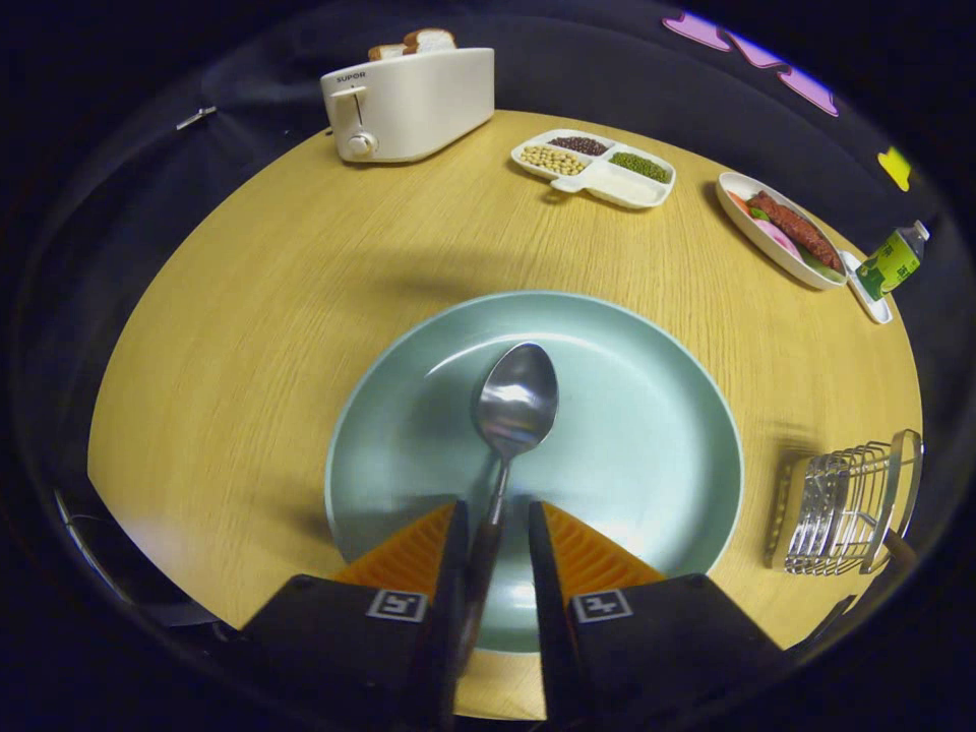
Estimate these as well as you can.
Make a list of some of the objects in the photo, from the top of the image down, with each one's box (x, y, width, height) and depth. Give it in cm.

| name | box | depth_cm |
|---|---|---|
| white divided dish | [510, 129, 166, 79] | 24.5 |
| white divided dish | [717, 172, 129, 118] | 27.8 |
| light green plate | [325, 291, 418, 362] | 16.0 |

